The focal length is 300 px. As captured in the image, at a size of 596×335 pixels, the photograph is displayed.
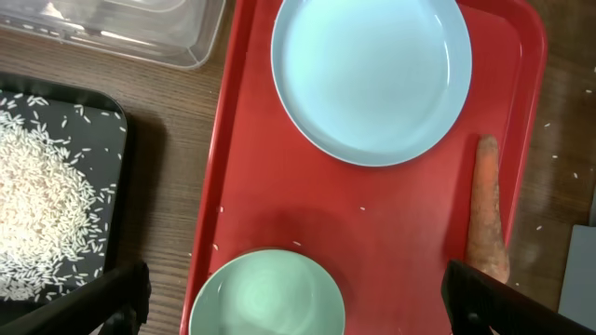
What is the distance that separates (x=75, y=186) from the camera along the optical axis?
0.243 m

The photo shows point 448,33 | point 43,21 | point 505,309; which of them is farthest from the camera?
point 448,33

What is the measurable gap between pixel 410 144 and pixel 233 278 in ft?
0.660

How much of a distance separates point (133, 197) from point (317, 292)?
178 mm

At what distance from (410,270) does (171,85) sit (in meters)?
0.280

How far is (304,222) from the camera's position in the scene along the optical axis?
277 millimetres

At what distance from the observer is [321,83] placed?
0.271 m

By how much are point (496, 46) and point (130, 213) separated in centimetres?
38.1

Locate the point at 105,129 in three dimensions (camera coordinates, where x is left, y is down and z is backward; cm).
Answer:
(15.8, -3.2, -24.6)

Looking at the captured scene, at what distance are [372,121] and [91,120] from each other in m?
0.240

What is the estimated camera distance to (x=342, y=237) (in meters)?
0.284

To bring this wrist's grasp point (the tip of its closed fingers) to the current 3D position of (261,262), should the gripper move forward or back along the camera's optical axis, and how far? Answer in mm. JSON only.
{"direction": "forward", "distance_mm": 172}

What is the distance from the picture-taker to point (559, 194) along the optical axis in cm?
32.6

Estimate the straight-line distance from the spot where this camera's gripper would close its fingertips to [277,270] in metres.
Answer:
0.185

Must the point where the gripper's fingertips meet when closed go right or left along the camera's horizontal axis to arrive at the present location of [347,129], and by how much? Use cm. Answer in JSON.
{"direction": "right", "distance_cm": 4.6}

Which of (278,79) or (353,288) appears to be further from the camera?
(353,288)

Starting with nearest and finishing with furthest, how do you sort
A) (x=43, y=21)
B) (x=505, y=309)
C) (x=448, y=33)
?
(x=505, y=309) < (x=43, y=21) < (x=448, y=33)

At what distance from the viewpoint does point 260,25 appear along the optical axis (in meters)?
0.262

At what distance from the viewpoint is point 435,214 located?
0.299 m

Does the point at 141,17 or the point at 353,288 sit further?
the point at 353,288

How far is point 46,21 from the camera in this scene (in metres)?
0.231

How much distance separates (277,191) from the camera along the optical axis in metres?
0.272

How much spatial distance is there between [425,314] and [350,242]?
0.112 metres

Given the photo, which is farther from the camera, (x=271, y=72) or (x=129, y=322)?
(x=271, y=72)

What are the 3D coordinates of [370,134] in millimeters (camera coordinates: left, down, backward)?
(-67, -32, -281)

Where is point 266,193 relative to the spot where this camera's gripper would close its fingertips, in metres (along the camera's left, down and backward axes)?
(0.027, -0.012, -0.175)

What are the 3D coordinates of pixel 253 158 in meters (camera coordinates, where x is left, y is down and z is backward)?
(0.039, -0.009, -0.267)
